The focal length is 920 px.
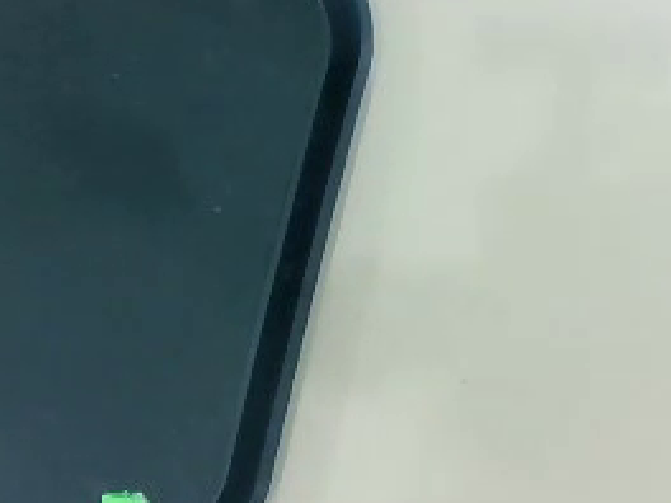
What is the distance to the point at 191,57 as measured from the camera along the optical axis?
33.3 centimetres

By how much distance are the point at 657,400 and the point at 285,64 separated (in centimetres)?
19.1

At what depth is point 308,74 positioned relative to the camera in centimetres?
33.7

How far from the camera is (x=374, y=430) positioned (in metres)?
0.323

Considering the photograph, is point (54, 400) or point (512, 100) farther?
point (512, 100)

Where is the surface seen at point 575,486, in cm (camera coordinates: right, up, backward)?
(8.8, -8.8, -32.8)

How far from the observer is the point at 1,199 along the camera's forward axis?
31.5 centimetres

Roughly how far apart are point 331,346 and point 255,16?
0.126 m

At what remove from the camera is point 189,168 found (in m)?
0.326

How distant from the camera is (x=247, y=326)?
318mm

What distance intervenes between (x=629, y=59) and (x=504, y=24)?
55mm

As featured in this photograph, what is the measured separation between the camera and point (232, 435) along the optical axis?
1.020 ft

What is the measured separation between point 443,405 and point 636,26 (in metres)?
0.178

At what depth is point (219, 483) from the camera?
12.09 inches

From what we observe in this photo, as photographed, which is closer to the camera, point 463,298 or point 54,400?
point 54,400

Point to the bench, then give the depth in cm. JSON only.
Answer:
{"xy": [583, 369], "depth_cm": 33.6}

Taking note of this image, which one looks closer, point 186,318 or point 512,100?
point 186,318

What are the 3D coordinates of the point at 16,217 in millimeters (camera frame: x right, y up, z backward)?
(-114, 12, -314)
